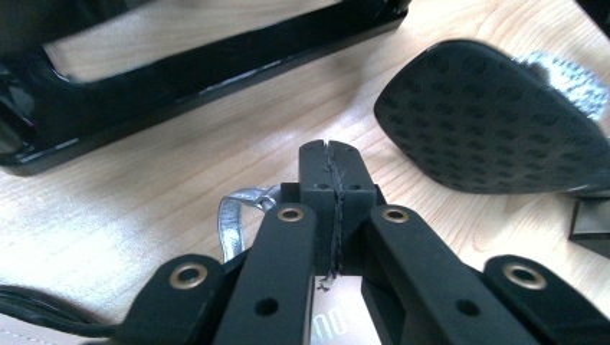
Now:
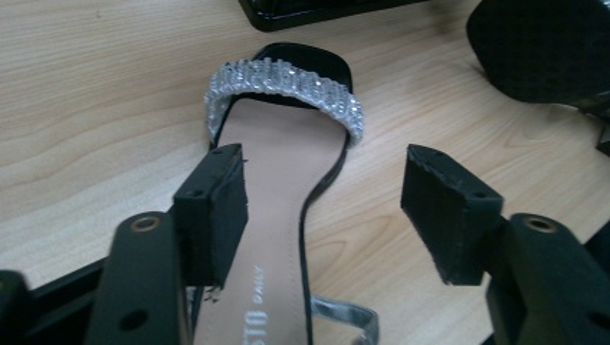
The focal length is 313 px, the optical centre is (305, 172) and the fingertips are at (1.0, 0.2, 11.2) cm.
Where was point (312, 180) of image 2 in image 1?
out of view
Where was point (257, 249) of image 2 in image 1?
out of view
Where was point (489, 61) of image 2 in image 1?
[416, 154]
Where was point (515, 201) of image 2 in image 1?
out of view
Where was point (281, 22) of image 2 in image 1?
[41, 162]
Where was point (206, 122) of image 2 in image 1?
out of view
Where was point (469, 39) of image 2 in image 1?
[383, 128]
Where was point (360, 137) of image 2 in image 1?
out of view
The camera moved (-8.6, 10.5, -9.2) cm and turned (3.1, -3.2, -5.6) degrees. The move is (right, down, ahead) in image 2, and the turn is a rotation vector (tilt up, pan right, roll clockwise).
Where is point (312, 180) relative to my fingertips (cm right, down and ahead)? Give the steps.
Match in image 1: out of view, so can't triangulate
Depth ≈ 19.0 cm
Right of the camera = (x - centre x) × depth / focal length = (312 - 305) × 19.0 / 313 = 0.4 cm
Down from the camera = (y - centre y) × depth / focal length = (180 - 172) × 19.0 / 313 = 0.5 cm
From the fingertips = (right, down, depth) - fingertips = (0.4, 0.5, 19.0) - (1.0, 0.2, 11.2) = (-0.6, 0.3, 7.8) cm
Would the fingertips close on that exact spot? no
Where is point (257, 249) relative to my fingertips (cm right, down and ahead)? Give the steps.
Match in image 1: out of view, so can't triangulate
Depth ≈ 16.3 cm
Right of the camera = (x - centre x) × depth / focal length = (257 - 305) × 16.3 / 313 = -2.5 cm
Down from the camera = (y - centre y) × depth / focal length = (249 - 172) × 16.3 / 313 = 4.0 cm
From the fingertips = (right, down, depth) - fingertips = (-2.5, 4.0, 16.3) - (1.0, 0.2, 11.2) = (-3.5, 3.8, 5.1) cm
Would the fingertips close on that exact spot? no
